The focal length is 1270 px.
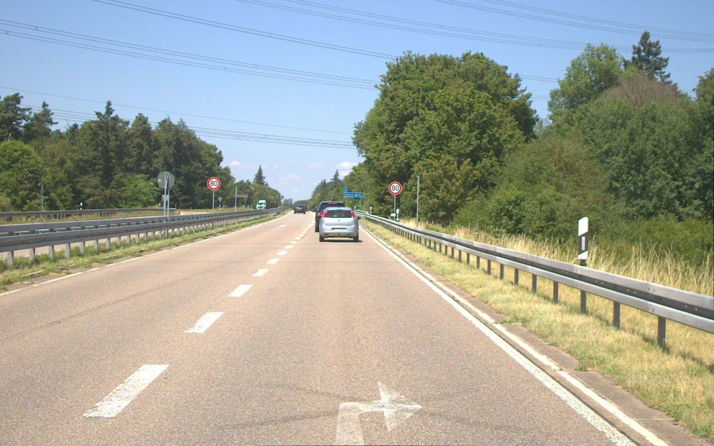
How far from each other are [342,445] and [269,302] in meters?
11.7

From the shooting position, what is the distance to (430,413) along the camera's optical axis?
953 centimetres

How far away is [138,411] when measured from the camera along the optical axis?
9.48 meters

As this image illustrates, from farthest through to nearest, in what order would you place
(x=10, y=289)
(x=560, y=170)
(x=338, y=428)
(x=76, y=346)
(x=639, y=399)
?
(x=560, y=170), (x=10, y=289), (x=76, y=346), (x=639, y=399), (x=338, y=428)

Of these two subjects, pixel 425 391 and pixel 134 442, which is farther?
pixel 425 391

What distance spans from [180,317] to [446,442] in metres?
9.39

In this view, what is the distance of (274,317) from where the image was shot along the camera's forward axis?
17384mm

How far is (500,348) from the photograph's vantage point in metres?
13.9

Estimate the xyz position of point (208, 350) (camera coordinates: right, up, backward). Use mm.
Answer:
(-1542, -1378, -13407)

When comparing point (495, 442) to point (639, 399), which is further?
point (639, 399)

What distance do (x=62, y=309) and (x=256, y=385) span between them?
8.33m

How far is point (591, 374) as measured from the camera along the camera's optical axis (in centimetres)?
1168

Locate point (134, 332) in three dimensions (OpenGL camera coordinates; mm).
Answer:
(-2620, -1347, -15146)

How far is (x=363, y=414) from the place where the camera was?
9.44 m

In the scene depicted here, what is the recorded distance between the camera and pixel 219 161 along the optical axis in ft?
240

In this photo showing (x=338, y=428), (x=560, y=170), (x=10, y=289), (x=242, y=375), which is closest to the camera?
(x=338, y=428)

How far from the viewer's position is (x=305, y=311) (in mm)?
18357

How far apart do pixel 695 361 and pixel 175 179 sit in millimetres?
44004

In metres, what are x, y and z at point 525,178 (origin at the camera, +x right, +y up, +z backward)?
(6.55, 1.54, -48.78)

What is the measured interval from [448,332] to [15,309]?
21.8 ft

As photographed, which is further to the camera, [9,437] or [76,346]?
[76,346]

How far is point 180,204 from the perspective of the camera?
53.3 m

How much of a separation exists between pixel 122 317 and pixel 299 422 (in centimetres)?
864
